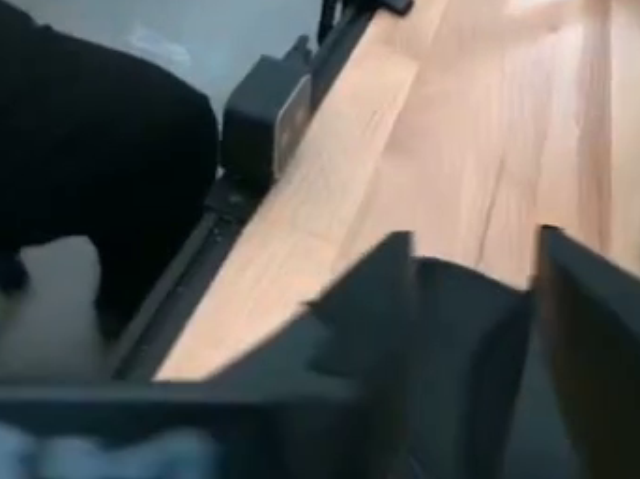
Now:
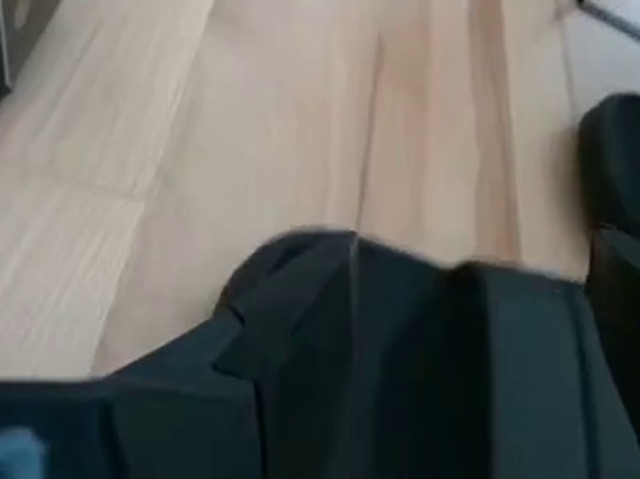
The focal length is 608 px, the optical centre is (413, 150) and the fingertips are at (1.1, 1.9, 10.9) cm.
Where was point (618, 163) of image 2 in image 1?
out of view
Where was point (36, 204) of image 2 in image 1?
[284, 243]
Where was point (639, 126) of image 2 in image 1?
out of view
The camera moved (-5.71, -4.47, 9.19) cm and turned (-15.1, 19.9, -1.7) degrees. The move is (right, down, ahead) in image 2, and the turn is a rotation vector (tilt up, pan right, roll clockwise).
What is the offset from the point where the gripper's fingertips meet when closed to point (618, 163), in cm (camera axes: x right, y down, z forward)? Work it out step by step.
In image 1: out of view, so can't triangulate
Depth ≈ 25.8 cm
Right of the camera = (x − centre x) × depth / focal length = (618 − 413) × 25.8 / 608 = 8.7 cm
Down from the camera = (y − centre y) × depth / focal length = (163 − 150) × 25.8 / 608 = 0.6 cm
From the fingertips = (right, down, depth) − fingertips = (8.7, 0.6, 25.8) − (1.1, 1.9, 10.9) = (7.6, -1.3, 14.9) cm
Between the fingers? no
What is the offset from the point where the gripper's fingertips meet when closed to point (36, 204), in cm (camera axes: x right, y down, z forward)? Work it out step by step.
In image 1: (284, 243)
Lens distortion: small
Without the rotation = (284, 243) rotated by (15.1, -19.9, 1.7) degrees = (34, 74)
Disparity in y = 74 − 204 = -130 px
Pixels from centre = 74 − 150 = -76 px
Depth = (focal length × move down − pixels from centre × move ahead) / disparity = (608 × (-4.47) − (-76) × 9.19) / (-130) = (-2717.76 − (-698.44)) / (-130) = -2019.32 / (-130) = 15.5 cm
Right of the camera = (x − centre x) × depth / focal length = (36 − 413) × 15.5 / 608 = -9.6 cm
Down from the camera = (y − centre y) × depth / focal length = (204 − 150) × 15.5 / 608 = 1.4 cm
From the fingertips = (right, down, depth) − fingertips = (-9.6, 1.4, 15.5) − (1.1, 1.9, 10.9) = (-10.7, -0.5, 4.6) cm
Between the fingers? no
